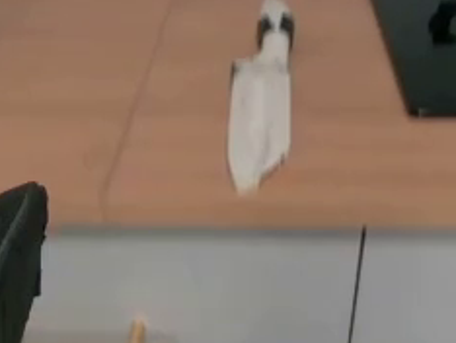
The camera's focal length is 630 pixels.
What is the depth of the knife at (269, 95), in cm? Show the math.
True size ≈ 4.2 cm
Edges: (230, 94), (291, 96)
Size in pixels = √((291 - 230)² + (96 - 94)²) = 61 px
Depth = focal length × true size / size in pixels = 630 × 4.2 / 61 = 43.4 cm
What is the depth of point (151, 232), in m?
0.384
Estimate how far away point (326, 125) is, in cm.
41.6
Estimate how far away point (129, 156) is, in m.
0.396
